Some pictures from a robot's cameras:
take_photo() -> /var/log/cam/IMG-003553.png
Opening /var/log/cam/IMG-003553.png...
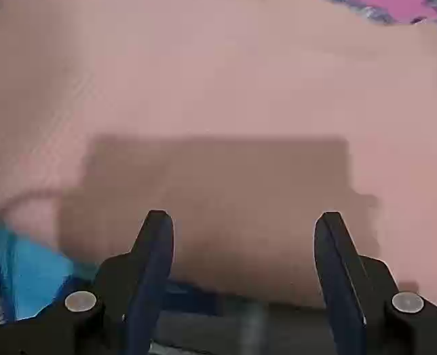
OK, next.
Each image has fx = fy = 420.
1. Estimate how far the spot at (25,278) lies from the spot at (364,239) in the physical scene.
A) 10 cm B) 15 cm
B
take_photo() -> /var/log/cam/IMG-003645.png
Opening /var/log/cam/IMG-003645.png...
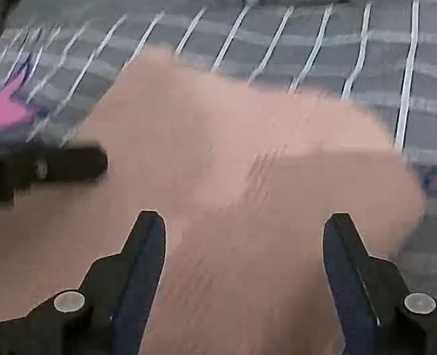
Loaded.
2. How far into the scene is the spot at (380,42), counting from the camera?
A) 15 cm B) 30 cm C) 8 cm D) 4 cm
B
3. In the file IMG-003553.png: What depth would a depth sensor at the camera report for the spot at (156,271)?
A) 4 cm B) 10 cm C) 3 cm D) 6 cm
B
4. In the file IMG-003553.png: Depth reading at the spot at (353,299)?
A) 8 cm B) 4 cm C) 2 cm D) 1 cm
A
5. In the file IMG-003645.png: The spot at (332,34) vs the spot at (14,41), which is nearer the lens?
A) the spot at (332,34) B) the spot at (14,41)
A
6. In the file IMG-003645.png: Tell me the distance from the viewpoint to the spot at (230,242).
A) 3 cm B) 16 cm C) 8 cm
B
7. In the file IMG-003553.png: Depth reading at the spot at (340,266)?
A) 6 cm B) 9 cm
B
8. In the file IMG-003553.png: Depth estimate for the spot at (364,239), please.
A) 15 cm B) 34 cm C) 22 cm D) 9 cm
A
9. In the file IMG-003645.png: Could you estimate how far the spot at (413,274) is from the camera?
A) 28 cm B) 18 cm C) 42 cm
B
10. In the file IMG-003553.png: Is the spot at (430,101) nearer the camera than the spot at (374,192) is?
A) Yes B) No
B
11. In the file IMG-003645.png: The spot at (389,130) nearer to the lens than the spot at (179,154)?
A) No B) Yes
A
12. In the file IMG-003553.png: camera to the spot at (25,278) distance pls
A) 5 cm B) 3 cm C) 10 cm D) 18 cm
D
